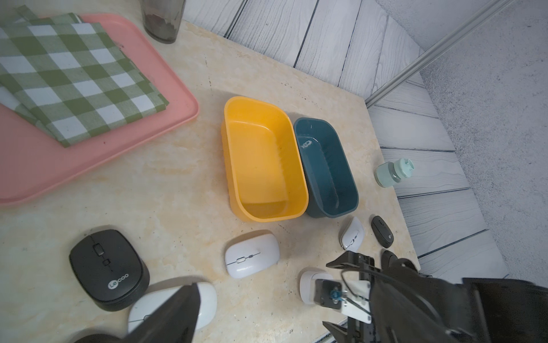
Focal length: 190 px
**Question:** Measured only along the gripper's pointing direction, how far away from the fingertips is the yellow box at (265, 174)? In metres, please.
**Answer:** 0.330m more.

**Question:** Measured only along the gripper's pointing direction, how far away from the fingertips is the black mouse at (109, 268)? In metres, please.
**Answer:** 0.102m more.

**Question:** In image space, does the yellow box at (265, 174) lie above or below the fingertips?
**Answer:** The yellow box at (265, 174) appears above the fingertips in the image.

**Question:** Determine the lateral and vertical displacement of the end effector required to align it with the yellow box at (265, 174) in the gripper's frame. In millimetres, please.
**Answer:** In gripper coordinates, pointing the fingers straight at the yellow box at (265, 174) calls for a shift of 31mm left and 98mm down.

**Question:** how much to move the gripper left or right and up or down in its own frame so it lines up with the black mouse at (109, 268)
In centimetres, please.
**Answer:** It's 21.0cm left and 11.0cm down in the gripper's frame.

